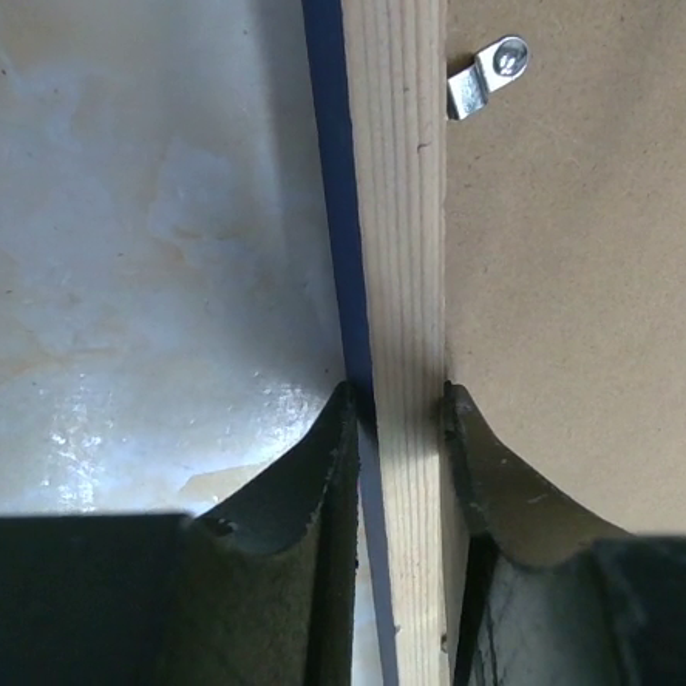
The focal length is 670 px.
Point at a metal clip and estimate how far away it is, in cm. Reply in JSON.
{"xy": [499, 67], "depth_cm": 11.4}
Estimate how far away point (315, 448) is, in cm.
10.4
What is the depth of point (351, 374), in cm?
14.3
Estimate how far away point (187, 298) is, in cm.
11.9
